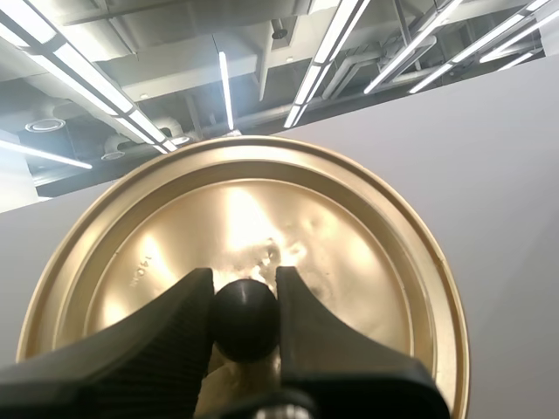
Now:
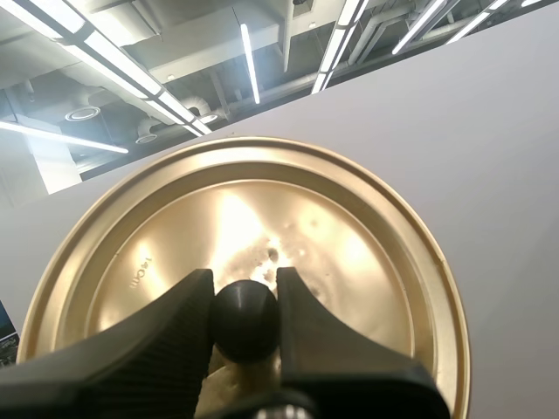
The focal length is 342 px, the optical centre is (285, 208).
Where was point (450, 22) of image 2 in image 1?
[417, 69]
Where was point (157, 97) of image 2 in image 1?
[128, 115]
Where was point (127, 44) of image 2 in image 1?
[100, 60]
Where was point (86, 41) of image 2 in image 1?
[55, 52]
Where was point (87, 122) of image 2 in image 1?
[50, 134]
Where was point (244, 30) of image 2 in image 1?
[223, 58]
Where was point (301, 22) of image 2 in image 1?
[279, 55]
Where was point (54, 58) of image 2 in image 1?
[18, 67]
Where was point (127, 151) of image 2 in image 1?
[90, 167]
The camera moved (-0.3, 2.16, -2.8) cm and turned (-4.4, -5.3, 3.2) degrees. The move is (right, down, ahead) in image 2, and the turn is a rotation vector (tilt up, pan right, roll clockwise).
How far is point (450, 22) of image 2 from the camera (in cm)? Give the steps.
Same point in image 1: (417, 69)
Lens distortion: small
Corrected for the turn = (417, 69) rotated by (4.4, 5.3, -3.2) degrees = (451, 22)
Shift in x = 451 - 450 = 1 px, too small to triangulate
Estimated depth ≈ 433.1 cm
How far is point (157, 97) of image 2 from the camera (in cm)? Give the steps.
Same point in image 1: (128, 115)
Lens distortion: small
Corrected for the turn = (128, 115) rotated by (4.4, 5.3, -3.2) degrees = (156, 98)
Shift in x = 156 - 157 = -1 px, too small to triangulate
Estimated depth ≈ 325.5 cm
